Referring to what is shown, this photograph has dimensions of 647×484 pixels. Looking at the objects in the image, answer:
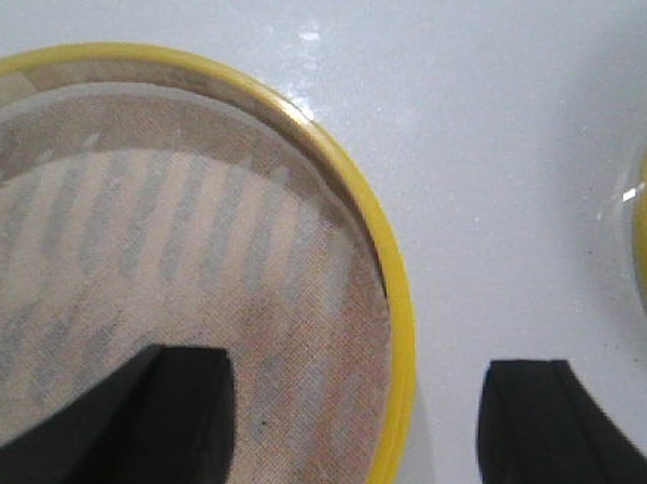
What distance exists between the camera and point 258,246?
0.274m

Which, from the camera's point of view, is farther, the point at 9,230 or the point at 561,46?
the point at 561,46

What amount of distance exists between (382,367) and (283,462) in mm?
46

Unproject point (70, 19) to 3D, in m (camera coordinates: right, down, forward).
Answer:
(-0.120, -0.105, 0.353)

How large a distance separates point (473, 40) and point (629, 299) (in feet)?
0.450

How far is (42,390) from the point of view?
0.274 m

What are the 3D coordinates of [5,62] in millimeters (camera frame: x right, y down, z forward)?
(-117, -66, 275)

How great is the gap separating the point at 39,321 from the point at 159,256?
50 mm

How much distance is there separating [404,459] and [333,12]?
20.6 centimetres

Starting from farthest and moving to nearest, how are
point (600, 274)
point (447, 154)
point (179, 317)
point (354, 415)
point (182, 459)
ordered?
point (447, 154) > point (600, 274) > point (179, 317) > point (354, 415) > point (182, 459)

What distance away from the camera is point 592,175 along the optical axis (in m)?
0.310

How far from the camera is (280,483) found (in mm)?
247

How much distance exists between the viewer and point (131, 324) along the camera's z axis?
276 mm

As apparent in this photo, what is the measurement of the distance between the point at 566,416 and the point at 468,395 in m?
0.192

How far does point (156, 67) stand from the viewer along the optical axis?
271 mm

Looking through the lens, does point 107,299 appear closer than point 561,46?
Yes

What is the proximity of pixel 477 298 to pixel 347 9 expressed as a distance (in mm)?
152

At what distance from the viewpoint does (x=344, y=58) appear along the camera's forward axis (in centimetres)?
33.7

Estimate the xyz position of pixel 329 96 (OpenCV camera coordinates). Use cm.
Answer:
(0.3, -6.6, 33.1)

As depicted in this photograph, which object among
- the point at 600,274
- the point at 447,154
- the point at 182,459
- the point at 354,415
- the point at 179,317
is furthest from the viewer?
the point at 447,154

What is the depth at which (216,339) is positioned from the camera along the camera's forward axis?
0.881ft

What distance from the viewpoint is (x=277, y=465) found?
0.818 feet
